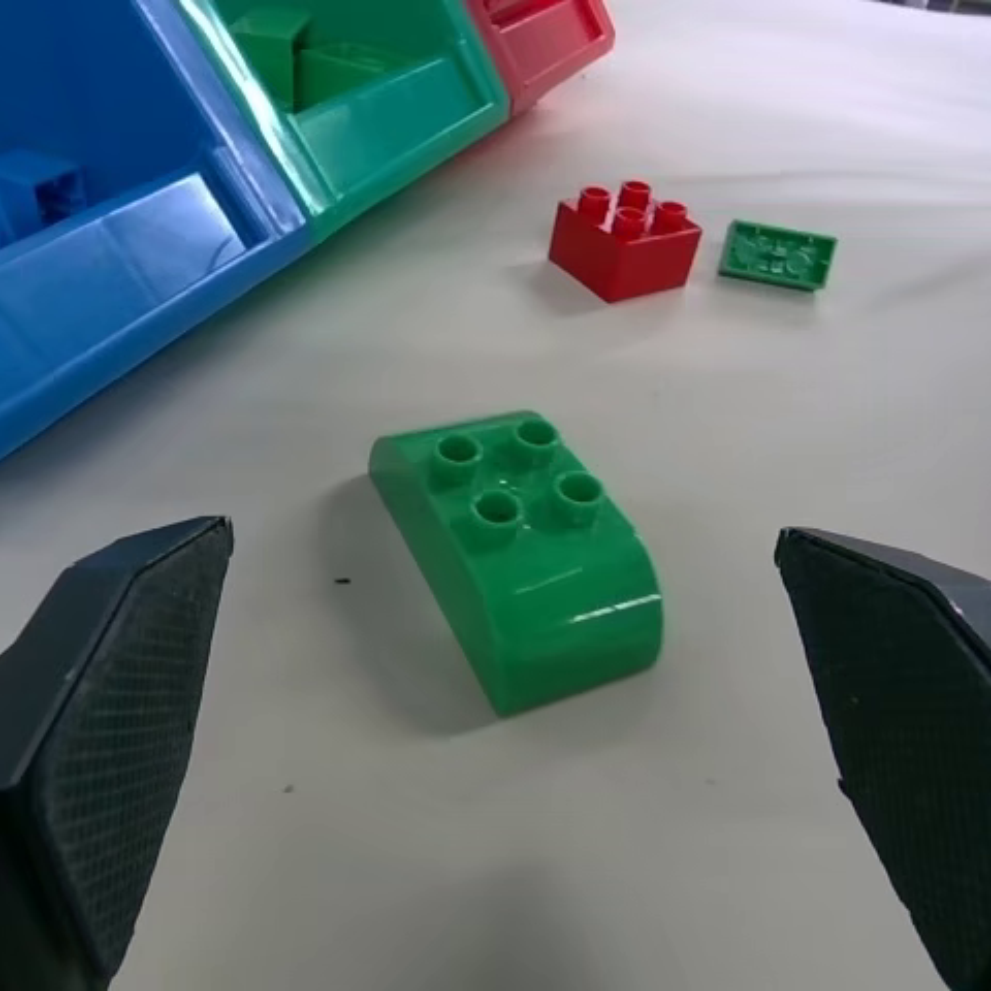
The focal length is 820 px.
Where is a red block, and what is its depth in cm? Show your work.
Location: (636, 248)
Opposite edges: (563, 205), (687, 278)
Span in pixels = √((687 − 563)² + (278 − 205)²) = 144 px
Real span ≈ 4.1 cm
Distance from the camera = focal length × real span ÷ span in pixels = 820 × 4.1 ÷ 144 = 23.3 cm
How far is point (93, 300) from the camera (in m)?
0.140
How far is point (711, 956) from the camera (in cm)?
10.0
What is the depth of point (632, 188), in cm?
23.5
